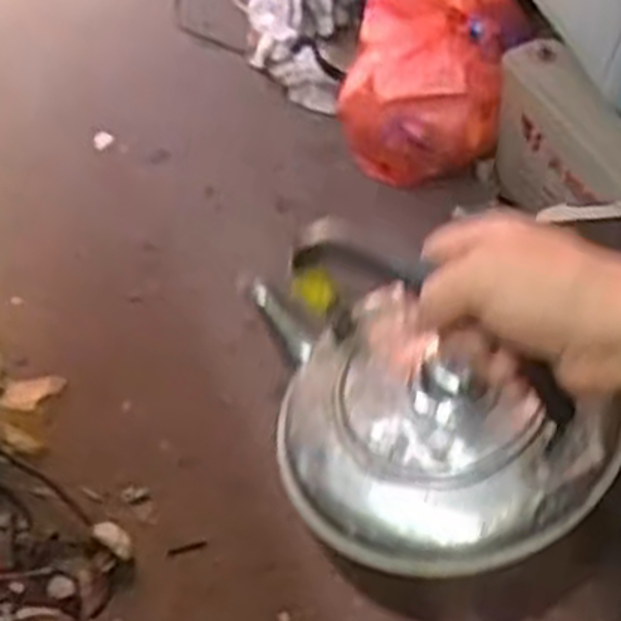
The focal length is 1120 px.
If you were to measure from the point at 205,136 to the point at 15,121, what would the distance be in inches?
10.99

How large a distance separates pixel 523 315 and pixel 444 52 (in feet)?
3.199

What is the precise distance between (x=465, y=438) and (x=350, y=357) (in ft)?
0.348

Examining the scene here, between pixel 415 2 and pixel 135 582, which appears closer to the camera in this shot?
pixel 135 582

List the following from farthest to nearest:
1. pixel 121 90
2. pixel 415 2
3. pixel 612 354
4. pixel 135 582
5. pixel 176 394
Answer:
pixel 121 90 → pixel 415 2 → pixel 176 394 → pixel 135 582 → pixel 612 354

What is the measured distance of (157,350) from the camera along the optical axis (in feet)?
4.692

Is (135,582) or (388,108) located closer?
(135,582)

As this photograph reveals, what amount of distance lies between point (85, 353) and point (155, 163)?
0.376 metres

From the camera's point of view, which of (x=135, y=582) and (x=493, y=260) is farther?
(x=135, y=582)

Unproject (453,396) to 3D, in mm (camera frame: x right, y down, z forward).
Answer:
(87, 52, 677)

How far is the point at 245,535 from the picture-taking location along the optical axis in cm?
127.2

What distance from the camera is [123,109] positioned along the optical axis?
174.6cm

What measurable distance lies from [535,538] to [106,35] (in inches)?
55.27

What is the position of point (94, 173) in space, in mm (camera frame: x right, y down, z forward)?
(-309, -196, 1712)

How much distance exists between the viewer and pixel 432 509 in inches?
26.21

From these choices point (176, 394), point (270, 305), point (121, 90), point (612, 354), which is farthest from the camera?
point (121, 90)

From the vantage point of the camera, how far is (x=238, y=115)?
1.715m

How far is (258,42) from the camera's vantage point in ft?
5.862

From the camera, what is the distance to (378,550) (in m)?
0.671

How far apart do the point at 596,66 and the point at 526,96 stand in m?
0.146

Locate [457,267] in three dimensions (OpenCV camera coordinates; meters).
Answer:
(0.074, -0.021, 0.561)

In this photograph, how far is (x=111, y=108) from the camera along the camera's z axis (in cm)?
174.5

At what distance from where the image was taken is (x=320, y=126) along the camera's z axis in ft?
5.443
